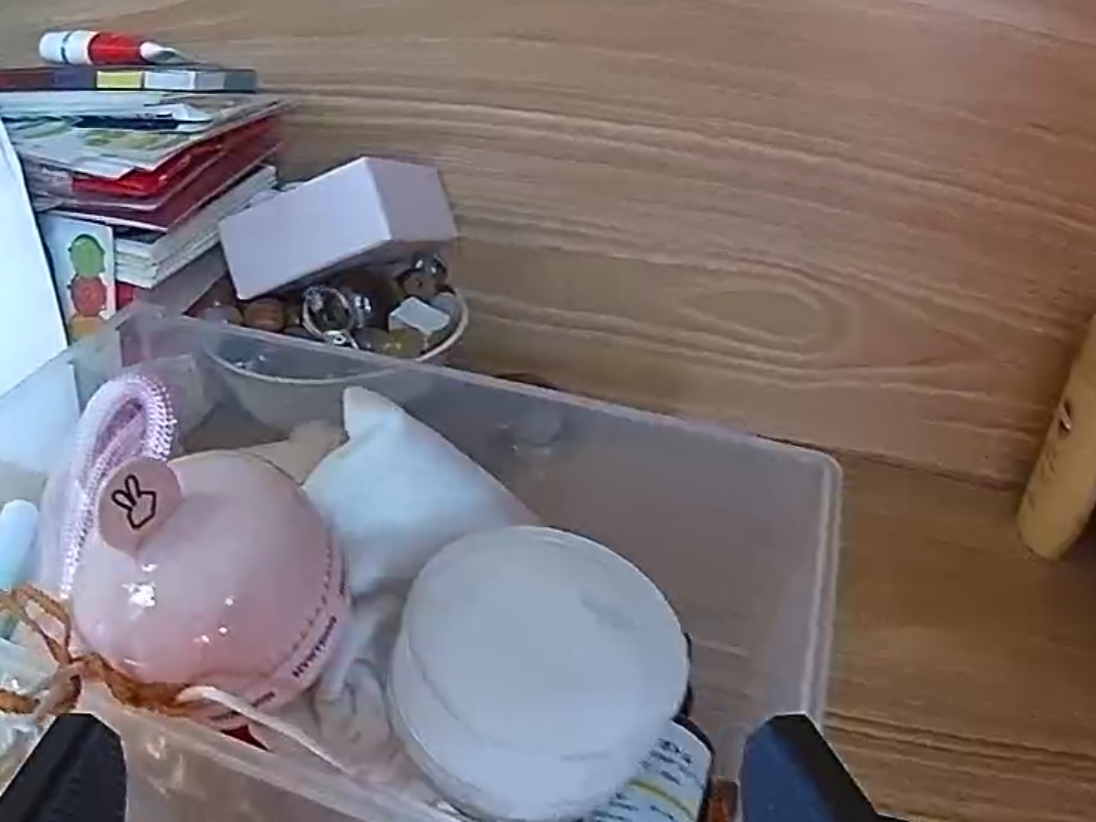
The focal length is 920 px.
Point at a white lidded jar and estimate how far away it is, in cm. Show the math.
Position in the image: (538, 655)
Endpoints: (408, 588), (646, 759)
Size in the image = sqrt((646 - 408)**2 + (759 - 588)**2) = 293 px
Actual size ~ 6.4 cm
Distance = focal length * actual size / size in the image = 920 * 6.4 / 293 = 20.1 cm
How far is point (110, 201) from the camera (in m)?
0.31
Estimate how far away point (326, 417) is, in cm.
32.9
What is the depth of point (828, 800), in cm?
8.7
